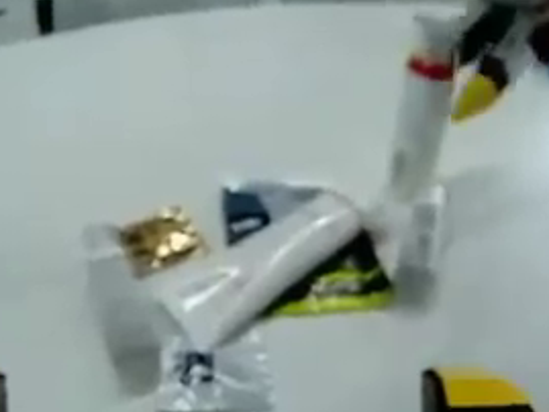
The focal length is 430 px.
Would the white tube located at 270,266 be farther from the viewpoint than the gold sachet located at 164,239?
No.
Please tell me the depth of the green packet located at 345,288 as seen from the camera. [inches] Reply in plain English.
Relative to the camera, the green packet located at 345,288 sits at a depth of 11.9 in.
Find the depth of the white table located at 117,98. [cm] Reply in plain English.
In this image, the depth of the white table located at 117,98 is roughly 57.3 cm.
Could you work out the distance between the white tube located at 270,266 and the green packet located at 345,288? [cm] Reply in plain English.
The 3D distance between the white tube located at 270,266 and the green packet located at 345,288 comes to 5.8 cm.
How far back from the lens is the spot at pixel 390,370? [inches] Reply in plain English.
The spot at pixel 390,370 lies at roughly 9.9 in from the camera.
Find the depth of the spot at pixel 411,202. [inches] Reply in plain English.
The spot at pixel 411,202 has a depth from the camera of 15.7 in.
